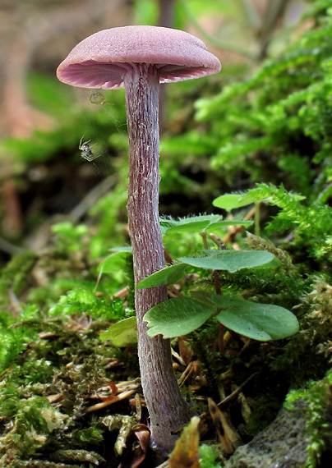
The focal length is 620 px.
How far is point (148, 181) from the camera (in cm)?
13.1
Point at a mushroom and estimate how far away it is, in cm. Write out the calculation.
Location: (142, 85)
Edges: (132, 26), (162, 450)
Apparent size = √((162 − 132)² + (450 − 26)²) = 425 px
Actual size ≈ 8.9 cm
Depth = focal length × actual size ÷ apparent size = 620 × 8.9 ÷ 425 = 13.0 cm
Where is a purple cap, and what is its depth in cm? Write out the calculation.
Location: (136, 48)
Edges: (58, 66), (216, 57)
Apparent size = √((216 − 58)² + (66 − 57)²) = 158 px
Actual size ≈ 3.1 cm
Depth = focal length × actual size ÷ apparent size = 620 × 3.1 ÷ 158 = 12.2 cm
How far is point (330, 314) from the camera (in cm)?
12.6
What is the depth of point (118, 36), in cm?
11.9
